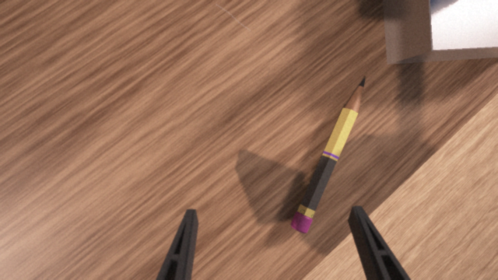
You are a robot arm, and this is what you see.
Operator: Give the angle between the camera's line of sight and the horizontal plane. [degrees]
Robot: Approximately 76 deg
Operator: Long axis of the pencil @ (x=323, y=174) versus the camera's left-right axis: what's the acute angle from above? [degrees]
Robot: Approximately 65 deg
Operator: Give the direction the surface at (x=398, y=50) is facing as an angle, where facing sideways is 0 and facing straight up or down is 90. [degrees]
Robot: Approximately 0 deg
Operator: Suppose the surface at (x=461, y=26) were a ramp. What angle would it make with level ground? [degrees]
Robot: Approximately 0 deg
